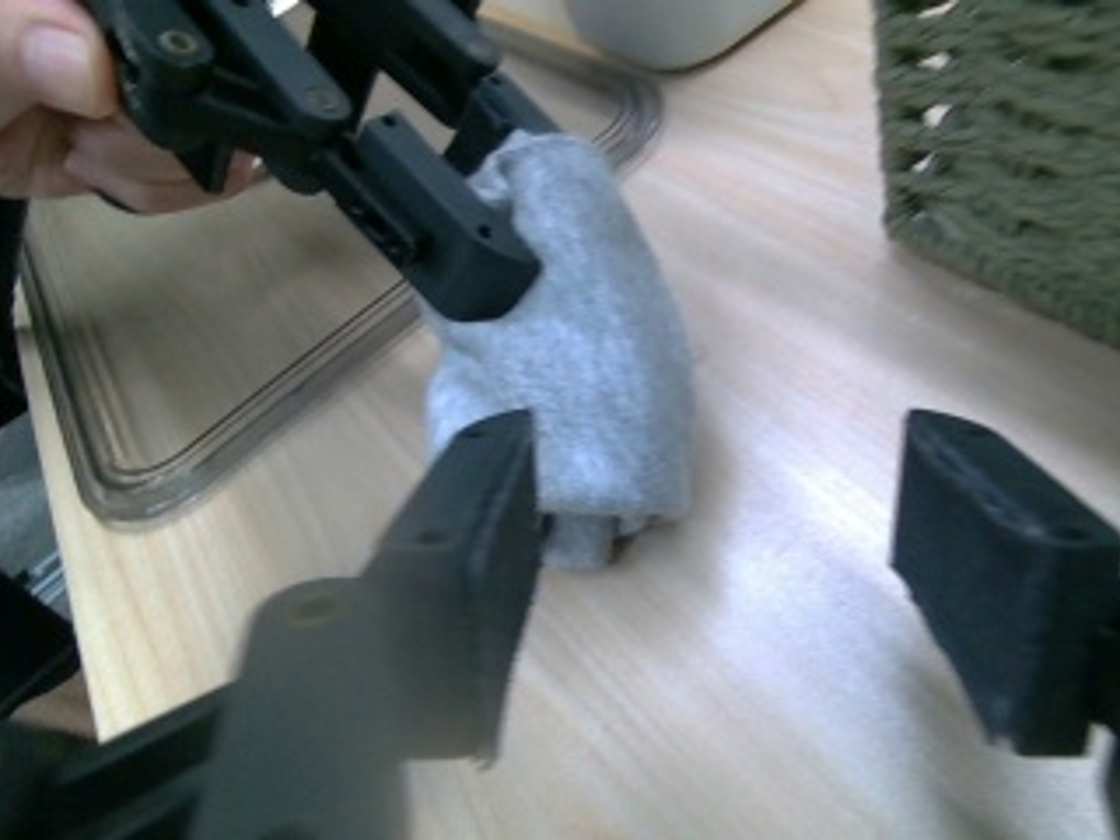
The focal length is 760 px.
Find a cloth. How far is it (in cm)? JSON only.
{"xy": [579, 358], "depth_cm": 13.6}
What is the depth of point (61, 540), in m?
0.198
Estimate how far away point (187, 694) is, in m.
0.159
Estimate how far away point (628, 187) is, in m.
0.220
